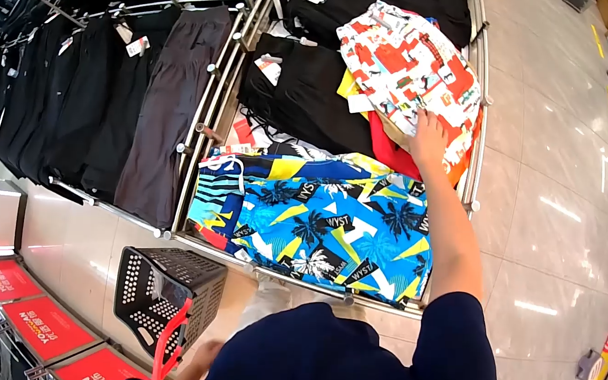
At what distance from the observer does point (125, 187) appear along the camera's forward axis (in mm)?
760

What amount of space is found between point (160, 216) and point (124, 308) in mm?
741

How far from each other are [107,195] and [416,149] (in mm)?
878

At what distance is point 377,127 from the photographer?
69.4 cm

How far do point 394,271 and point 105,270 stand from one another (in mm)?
1821

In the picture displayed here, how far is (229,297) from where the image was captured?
1367 millimetres

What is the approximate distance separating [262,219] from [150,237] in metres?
1.272

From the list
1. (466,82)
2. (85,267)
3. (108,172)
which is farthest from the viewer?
(85,267)

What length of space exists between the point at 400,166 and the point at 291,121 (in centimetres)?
30.4

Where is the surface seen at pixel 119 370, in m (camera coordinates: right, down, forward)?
(-1.078, 1.073, 1.146)

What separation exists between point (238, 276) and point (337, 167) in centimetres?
96.3

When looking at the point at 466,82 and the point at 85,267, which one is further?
the point at 85,267

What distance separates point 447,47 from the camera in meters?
0.598

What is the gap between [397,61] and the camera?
2.062ft

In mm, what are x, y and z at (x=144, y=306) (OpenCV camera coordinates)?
(-785, 578, 1147)

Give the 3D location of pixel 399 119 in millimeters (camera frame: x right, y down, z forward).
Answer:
(237, -173, 653)

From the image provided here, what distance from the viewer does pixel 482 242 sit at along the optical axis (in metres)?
1.347

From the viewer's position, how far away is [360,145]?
0.715m

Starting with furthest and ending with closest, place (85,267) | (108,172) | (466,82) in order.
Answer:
(85,267) → (108,172) → (466,82)

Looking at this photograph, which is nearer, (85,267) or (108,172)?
(108,172)

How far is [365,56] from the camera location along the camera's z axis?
2.185 ft

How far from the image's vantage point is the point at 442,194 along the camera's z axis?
0.465 metres
